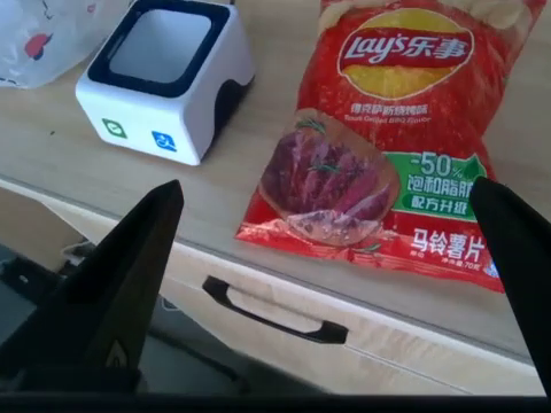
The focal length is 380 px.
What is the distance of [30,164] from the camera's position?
0.343m

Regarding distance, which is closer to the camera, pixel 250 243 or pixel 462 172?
pixel 462 172

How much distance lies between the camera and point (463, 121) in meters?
0.202

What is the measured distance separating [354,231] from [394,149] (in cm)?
5.2

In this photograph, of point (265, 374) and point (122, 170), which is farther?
point (265, 374)

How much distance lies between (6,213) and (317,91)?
1.329m

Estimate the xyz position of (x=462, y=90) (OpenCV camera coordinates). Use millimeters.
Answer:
(107, -66, 208)

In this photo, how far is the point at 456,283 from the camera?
230 millimetres

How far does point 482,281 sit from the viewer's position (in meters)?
0.200

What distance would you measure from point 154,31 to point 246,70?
7.6 centimetres

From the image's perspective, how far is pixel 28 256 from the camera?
1.375 meters

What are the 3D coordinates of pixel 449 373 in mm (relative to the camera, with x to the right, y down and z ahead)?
(138, 132, 289)

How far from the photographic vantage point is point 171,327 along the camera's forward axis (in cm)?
120.8

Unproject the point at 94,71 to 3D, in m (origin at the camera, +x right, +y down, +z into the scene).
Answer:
(-0.134, -0.101, 0.292)

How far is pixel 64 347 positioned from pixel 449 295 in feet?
0.711

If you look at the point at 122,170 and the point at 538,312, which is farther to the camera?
the point at 122,170

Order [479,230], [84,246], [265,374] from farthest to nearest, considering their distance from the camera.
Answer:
[84,246]
[265,374]
[479,230]

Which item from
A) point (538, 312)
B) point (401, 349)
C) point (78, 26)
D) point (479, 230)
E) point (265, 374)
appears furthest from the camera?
point (265, 374)

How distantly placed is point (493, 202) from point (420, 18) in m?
0.182

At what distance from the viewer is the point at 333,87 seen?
24.1 centimetres

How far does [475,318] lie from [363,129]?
0.132 m

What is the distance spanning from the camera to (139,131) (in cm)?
29.3

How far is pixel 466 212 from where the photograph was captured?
19.2 centimetres
